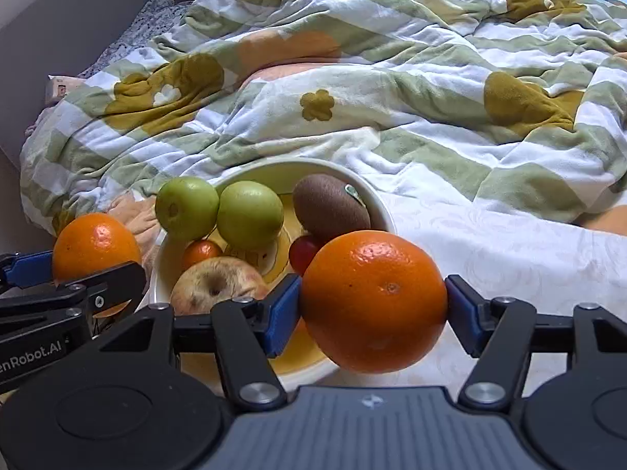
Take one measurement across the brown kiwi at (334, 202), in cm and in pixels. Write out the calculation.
Physical span ~ 4.7 cm
Edge pixels: (295, 213), (358, 196)
Apparent span = sqrt((358 - 295)**2 + (213 - 196)**2) = 65 px
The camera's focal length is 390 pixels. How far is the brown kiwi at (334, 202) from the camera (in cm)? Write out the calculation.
Distance from the camera = focal length * physical span / apparent span = 390 * 4.7 / 65 = 28.2 cm
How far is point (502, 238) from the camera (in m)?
0.28
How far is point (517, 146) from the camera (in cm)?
53.6
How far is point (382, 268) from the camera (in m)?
0.12
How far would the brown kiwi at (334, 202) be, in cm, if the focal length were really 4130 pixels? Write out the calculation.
Distance from the camera = focal length * physical span / apparent span = 4130 * 4.7 / 65 = 298.6 cm
